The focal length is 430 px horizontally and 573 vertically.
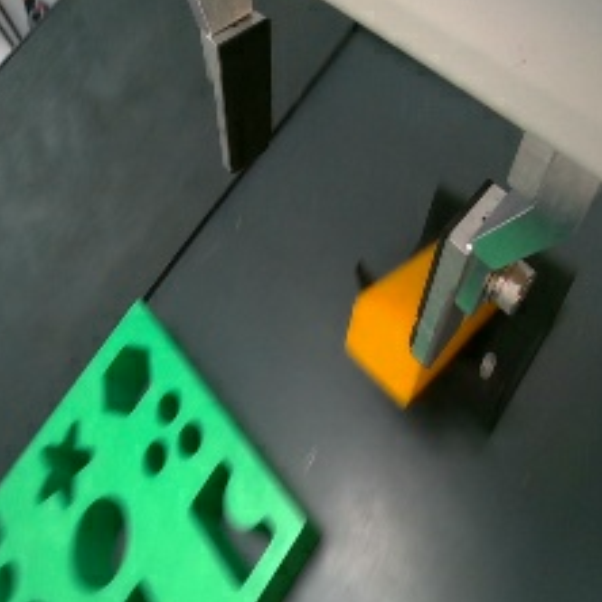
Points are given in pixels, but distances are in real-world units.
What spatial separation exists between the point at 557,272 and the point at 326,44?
0.33 m

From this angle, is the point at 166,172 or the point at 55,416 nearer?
the point at 55,416

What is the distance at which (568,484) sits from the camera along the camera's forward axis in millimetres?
296

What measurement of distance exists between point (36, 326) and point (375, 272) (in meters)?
0.34

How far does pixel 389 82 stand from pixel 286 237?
18.0 centimetres

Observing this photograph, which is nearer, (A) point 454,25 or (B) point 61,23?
(A) point 454,25

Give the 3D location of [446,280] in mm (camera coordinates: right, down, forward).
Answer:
(38, -4, 111)

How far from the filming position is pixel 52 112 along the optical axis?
1.376 ft

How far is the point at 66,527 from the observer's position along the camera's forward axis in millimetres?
340

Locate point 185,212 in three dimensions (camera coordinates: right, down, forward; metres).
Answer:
(-0.127, -0.073, 0.469)

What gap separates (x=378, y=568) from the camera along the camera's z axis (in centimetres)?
31.1

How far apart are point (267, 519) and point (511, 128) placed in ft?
1.16

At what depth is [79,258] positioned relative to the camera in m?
0.44

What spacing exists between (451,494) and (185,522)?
20.0 centimetres

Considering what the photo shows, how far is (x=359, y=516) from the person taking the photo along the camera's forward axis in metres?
0.33

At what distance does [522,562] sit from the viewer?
0.29m

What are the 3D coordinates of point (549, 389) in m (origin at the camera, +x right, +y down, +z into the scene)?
(0.190, 0.051, 0.321)

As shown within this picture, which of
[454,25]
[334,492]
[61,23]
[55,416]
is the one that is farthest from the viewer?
[61,23]

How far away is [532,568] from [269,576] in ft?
0.59

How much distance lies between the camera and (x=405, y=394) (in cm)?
24.9

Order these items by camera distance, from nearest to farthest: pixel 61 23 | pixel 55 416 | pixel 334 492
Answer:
pixel 334 492 < pixel 55 416 < pixel 61 23

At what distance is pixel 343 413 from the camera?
1.184 ft

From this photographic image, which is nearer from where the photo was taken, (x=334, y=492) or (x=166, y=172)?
(x=334, y=492)
